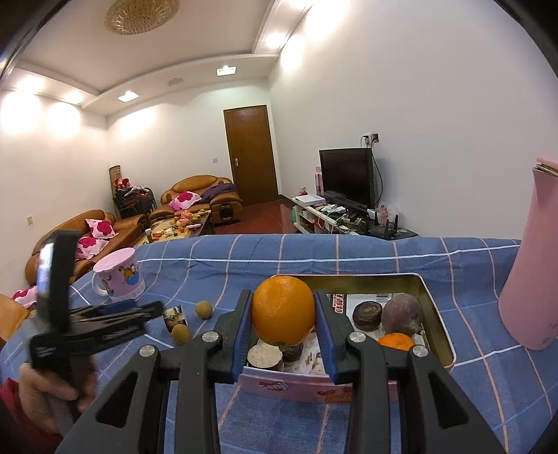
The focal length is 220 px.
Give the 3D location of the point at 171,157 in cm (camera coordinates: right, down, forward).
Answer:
(-219.3, -164.2, 363.3)

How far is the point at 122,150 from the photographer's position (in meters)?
3.264

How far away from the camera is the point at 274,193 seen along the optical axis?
4.479m

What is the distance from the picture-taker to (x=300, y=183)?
10.775 feet

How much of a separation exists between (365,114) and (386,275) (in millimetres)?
1649

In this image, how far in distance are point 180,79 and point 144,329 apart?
4.358 metres

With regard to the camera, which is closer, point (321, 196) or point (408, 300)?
point (408, 300)

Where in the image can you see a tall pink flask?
[534,269]

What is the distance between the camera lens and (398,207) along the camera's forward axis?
1.346 meters

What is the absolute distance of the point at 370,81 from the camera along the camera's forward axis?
1192 millimetres

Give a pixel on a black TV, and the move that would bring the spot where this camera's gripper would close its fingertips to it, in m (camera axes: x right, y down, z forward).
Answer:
[347,176], offset (0.540, -0.556, 1.520)

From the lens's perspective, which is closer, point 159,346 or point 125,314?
point 125,314

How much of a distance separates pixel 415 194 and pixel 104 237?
336.6 centimetres

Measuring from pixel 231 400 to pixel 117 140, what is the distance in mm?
5060

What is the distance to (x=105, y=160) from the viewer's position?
312.5 centimetres

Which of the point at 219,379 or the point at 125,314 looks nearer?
the point at 219,379

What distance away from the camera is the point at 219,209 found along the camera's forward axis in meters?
3.189

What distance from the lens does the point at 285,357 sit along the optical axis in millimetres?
198

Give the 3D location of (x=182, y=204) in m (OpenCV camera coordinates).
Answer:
(-1.561, -0.574, 3.117)
